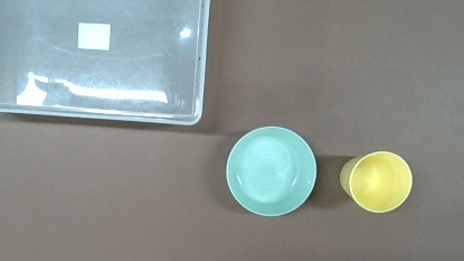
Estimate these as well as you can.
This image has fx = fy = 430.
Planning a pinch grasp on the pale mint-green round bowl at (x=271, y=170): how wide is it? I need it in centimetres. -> Maybe 12.2cm.
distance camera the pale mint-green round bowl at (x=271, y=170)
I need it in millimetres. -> About 621mm.
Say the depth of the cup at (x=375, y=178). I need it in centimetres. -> 60.1cm from the camera.
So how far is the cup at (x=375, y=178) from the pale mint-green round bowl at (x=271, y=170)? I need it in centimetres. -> 14.4cm
